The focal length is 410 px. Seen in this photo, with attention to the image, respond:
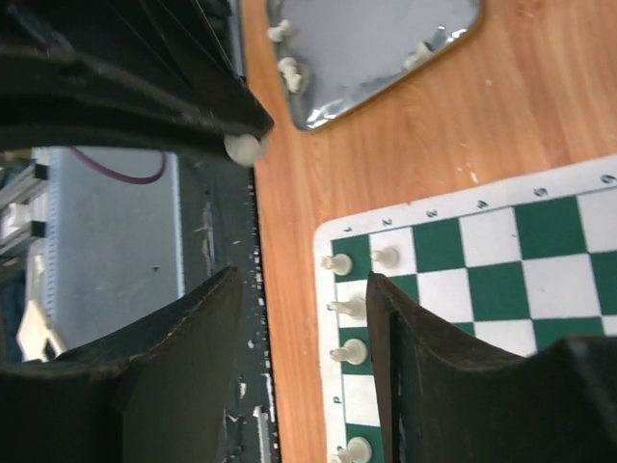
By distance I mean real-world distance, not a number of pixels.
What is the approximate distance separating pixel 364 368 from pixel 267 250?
0.488 ft

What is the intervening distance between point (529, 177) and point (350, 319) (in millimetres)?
170

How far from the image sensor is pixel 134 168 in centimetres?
58.2

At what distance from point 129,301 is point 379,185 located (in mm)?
379

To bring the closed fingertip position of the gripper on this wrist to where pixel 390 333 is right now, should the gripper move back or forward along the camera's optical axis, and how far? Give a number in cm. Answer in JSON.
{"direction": "back", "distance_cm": 5.4}

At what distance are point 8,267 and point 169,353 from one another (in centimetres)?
103.3

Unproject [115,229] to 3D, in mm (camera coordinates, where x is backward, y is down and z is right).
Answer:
(-594, -3, -275)

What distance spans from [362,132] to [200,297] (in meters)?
0.276

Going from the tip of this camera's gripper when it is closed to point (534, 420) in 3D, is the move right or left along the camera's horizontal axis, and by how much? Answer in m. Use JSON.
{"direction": "right", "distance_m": 0.024}

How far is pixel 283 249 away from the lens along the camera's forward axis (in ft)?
1.296

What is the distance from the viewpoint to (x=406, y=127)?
13.03 inches

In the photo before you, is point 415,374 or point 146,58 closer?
point 415,374

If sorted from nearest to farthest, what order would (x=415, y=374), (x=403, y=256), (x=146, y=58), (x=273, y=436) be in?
(x=415, y=374), (x=146, y=58), (x=403, y=256), (x=273, y=436)

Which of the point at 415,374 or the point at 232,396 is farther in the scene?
the point at 232,396

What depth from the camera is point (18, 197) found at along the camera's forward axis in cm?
82.4

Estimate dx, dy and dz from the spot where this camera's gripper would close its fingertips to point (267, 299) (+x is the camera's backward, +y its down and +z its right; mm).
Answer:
(-250, 48, -37)

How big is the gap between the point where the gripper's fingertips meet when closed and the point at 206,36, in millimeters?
104

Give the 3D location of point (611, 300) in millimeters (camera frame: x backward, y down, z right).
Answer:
(-232, 40, 175)

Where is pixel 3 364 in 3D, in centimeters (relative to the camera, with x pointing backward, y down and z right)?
(-86.5, 27.4, -63.0)

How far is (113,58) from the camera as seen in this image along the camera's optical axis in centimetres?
13.8

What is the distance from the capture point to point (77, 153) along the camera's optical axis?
27.96 inches

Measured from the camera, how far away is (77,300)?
2.090 ft

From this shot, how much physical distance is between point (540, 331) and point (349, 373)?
0.146 m

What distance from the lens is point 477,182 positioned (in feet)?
0.952

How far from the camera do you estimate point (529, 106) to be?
0.900 ft

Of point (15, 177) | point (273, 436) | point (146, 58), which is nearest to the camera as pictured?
point (146, 58)

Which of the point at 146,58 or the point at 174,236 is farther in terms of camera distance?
the point at 174,236
